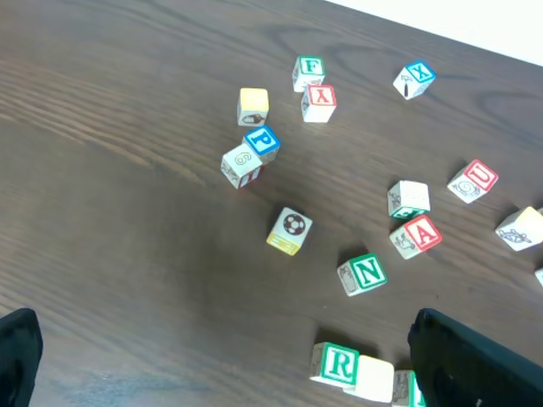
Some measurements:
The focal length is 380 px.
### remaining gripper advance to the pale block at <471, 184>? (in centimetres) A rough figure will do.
~30cm.

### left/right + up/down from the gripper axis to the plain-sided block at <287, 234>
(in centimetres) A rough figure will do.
6cm to the right, 11cm down.

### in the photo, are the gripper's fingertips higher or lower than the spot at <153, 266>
Lower.

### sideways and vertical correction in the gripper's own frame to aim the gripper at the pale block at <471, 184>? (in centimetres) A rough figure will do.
27cm to the right, 9cm down.

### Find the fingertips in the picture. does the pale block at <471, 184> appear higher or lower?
Higher.

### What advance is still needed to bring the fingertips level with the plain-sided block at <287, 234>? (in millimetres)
~230mm.

